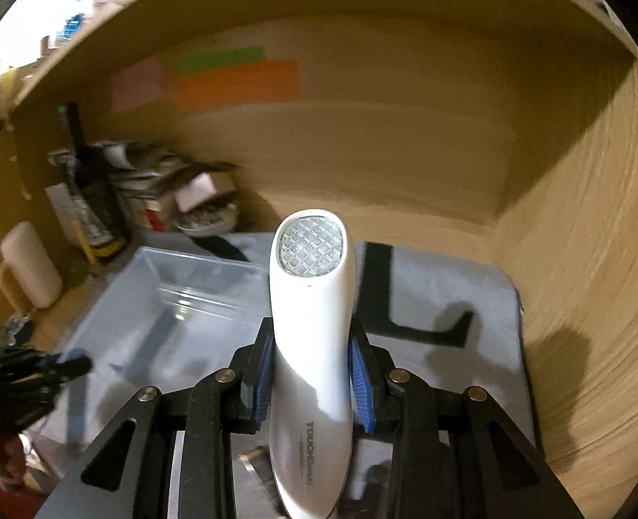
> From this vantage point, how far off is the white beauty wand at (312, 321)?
0.099 m.
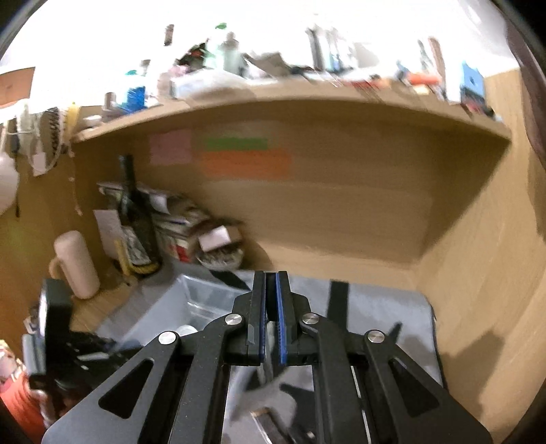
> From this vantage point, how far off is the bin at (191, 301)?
0.350 m.
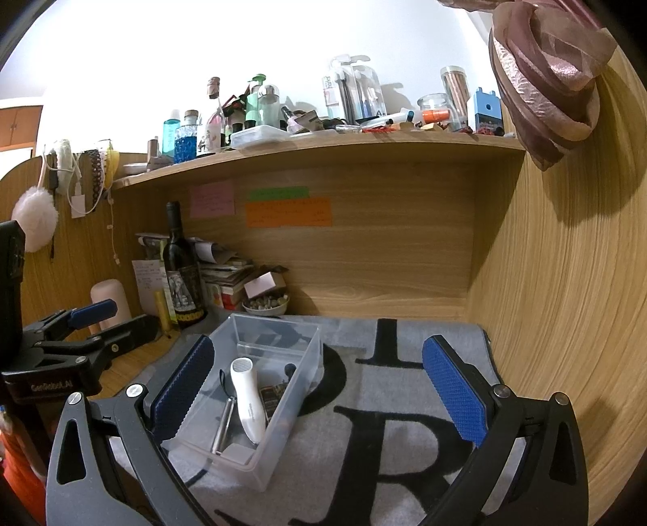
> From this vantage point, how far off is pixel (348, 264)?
0.556 m.
